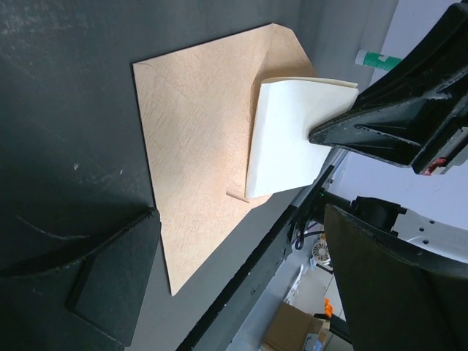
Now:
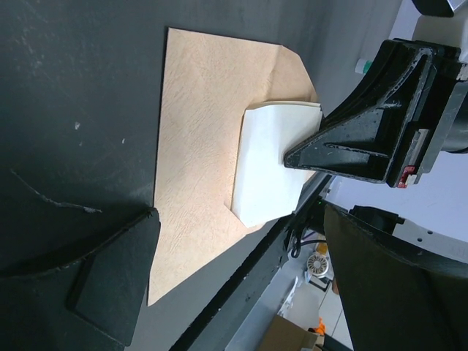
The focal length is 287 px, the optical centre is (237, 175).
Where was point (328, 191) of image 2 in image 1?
[331, 181]
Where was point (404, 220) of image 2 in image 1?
[406, 210]
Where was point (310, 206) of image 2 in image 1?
[313, 198]
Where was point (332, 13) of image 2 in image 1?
[328, 11]
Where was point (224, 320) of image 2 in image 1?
[230, 314]
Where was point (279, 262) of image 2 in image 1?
[283, 255]
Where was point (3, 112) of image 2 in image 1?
[4, 167]
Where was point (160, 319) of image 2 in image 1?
[167, 322]
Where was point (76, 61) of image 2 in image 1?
[69, 108]
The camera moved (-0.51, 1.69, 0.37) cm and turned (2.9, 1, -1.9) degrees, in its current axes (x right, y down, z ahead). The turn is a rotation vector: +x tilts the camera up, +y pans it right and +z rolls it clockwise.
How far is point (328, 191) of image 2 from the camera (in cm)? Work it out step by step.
In image 1: (331, 181)
Lens distortion: small
With the camera's turn undone = (331, 181) rotated by (-2.9, -1, 1.9) degrees = (325, 199)
Parallax in y = 199 - 191 = 8 px, too small to triangulate
Estimated depth ≈ 61.2 cm
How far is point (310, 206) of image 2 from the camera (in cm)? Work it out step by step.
In image 1: (313, 198)
Lens distortion: small
With the camera's turn undone = (313, 198) rotated by (-2.9, -1, 1.9) degrees = (307, 215)
Parallax in y = 215 - 206 = 9 px, too small to triangulate
Estimated depth ≈ 51.4 cm
